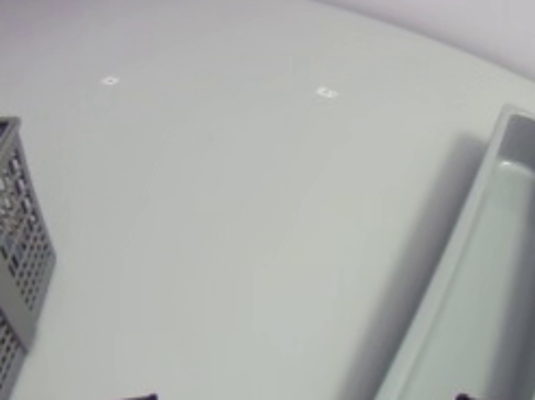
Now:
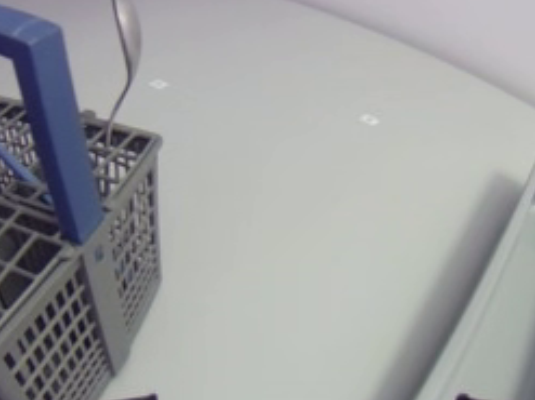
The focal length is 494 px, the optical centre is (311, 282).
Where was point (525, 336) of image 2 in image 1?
[502, 295]
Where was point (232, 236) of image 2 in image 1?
[192, 224]
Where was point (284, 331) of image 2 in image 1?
[251, 315]
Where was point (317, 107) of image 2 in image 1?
[270, 85]
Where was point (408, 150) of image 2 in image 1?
[366, 118]
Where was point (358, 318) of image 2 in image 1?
[326, 293]
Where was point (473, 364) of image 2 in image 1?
[448, 327]
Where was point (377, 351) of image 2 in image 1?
[349, 325]
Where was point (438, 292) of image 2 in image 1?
[408, 259]
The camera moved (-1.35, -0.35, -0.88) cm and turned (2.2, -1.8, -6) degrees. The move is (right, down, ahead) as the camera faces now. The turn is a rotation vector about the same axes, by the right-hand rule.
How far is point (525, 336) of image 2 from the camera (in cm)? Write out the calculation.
Same point in image 1: (502, 295)
Lens distortion: too large to triangulate
Depth by eye ≈ 35.2 cm
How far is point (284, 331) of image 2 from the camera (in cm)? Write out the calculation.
Same point in image 1: (251, 315)
Lens distortion: small
Corrected for the turn = (251, 315) rotated by (-2.2, 1.8, 6) degrees = (262, 328)
Parallax in x = 262 − 284 = -22 px
Pixels from centre = 262 − 311 = -49 px
Depth = (focal length × move right − pixels from centre × move ahead) ÷ parallax = (494 × (-1.35) − (-49) × (-0.88)) ÷ (-22) = (-666.9 − 43.12) ÷ (-22) = -710.02 ÷ (-22) = 32.3 cm
